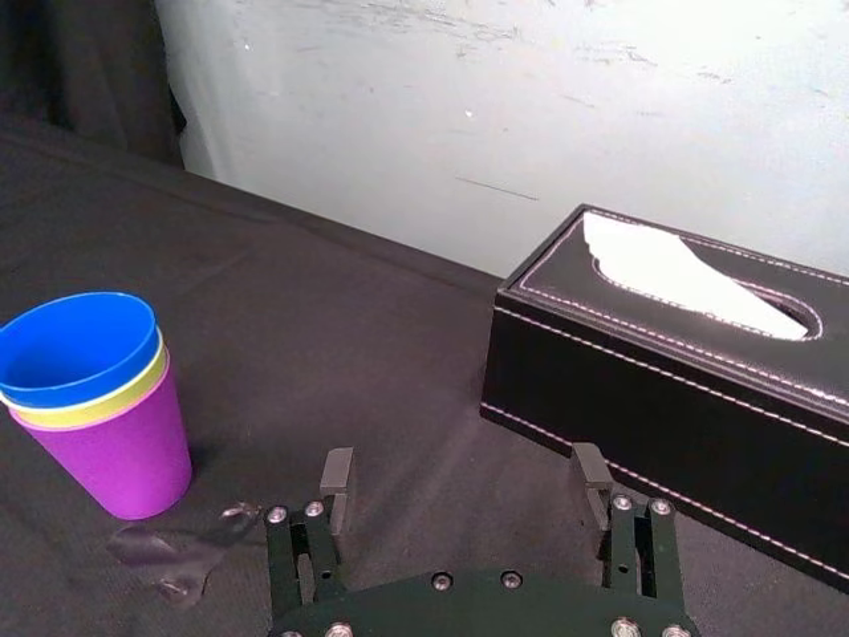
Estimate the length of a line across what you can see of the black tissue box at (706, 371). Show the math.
True size: about 14.9 cm
Edges: (648, 493), (763, 255)
Size in pixels = sqrt((763 - 648)^2 + (493 - 255)^2) = 264 px
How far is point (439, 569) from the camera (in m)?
0.250
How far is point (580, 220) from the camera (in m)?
0.326
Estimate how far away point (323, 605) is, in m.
0.119
